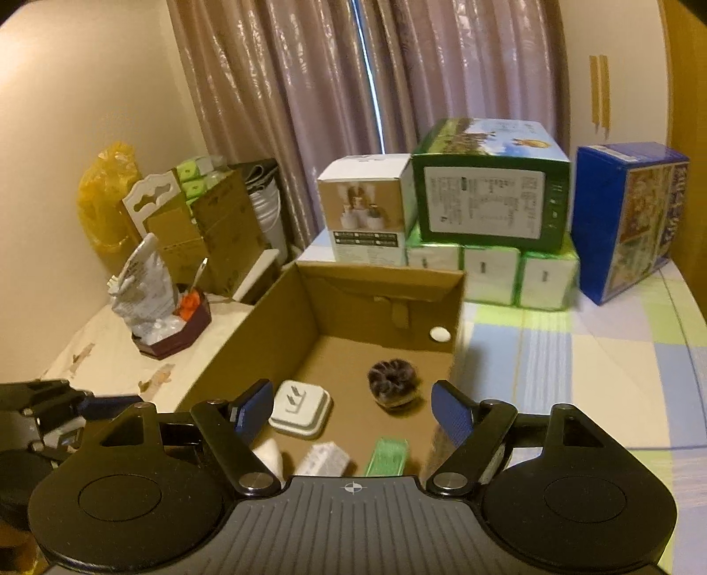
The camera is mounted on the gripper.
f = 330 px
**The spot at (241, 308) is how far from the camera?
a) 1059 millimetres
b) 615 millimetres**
a

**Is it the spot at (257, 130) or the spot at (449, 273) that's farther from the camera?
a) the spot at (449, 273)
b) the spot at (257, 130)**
b

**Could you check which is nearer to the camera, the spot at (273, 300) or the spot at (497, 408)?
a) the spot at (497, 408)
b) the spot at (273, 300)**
a

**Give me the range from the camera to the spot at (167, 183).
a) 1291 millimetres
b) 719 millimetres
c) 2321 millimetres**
a

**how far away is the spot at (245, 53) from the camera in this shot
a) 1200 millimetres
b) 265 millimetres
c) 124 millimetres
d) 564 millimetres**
a

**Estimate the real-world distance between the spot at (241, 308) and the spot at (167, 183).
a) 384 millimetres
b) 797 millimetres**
b

